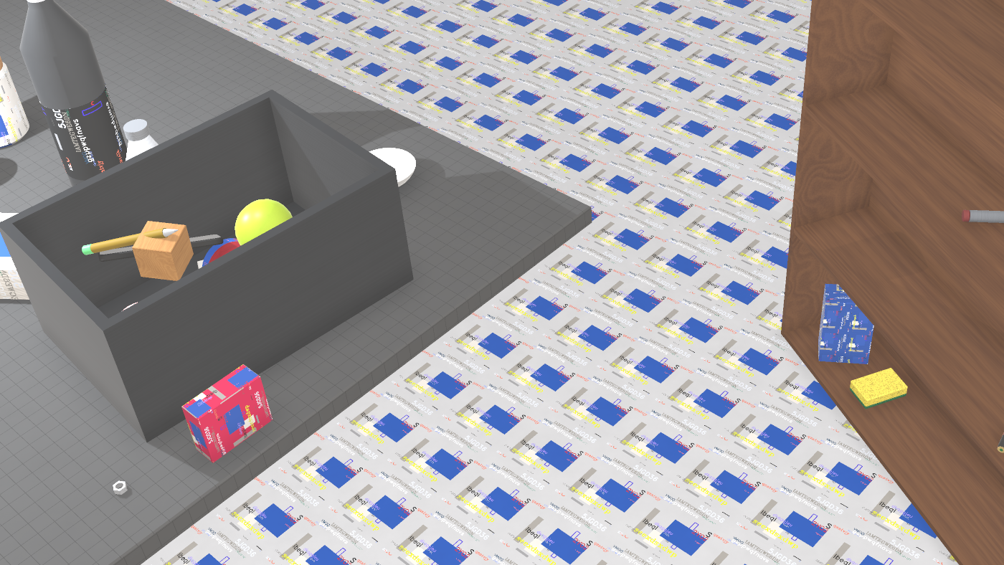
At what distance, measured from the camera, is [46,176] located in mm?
1796

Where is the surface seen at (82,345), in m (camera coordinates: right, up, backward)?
(-0.467, -0.070, -1.386)

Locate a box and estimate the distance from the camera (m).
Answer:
(227,413), 1.332 m

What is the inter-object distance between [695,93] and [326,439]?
146.3 centimetres

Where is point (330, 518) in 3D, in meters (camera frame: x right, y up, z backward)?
(-0.322, -0.443, -2.330)

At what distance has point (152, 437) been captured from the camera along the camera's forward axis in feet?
4.532

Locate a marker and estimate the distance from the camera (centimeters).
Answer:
(125, 241), 142.2 centimeters

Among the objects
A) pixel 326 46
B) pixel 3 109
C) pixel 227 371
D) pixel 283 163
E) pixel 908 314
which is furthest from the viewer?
pixel 326 46

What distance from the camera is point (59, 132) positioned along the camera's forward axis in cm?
166.1

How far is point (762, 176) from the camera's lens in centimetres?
302.9

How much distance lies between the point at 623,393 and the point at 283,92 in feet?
3.219

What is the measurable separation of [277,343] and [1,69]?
706 millimetres

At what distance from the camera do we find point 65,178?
1787 mm

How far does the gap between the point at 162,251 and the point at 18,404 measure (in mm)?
257

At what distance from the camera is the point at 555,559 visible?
87.37 inches

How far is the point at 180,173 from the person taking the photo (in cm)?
154.9

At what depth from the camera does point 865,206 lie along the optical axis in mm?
2440

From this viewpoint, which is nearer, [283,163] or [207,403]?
[207,403]

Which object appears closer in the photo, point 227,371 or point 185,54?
point 227,371
